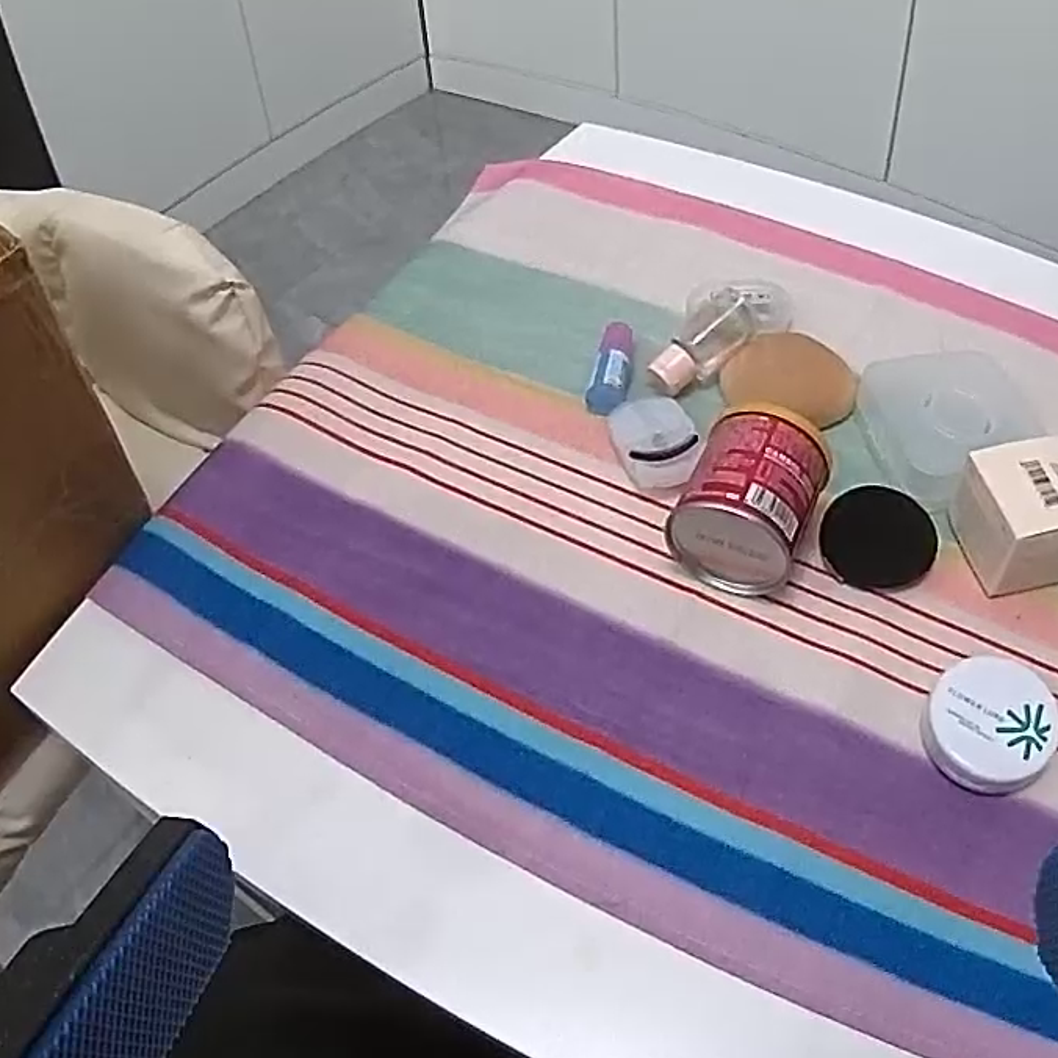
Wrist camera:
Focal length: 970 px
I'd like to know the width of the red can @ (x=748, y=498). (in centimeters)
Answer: 4.9 centimeters
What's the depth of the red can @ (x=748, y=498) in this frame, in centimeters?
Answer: 37.2 centimeters
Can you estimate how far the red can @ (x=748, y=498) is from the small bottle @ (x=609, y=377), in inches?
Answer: 5.0 inches
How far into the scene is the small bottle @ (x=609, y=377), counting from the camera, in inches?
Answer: 18.3 inches
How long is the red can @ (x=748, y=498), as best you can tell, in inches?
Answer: 3.1 inches
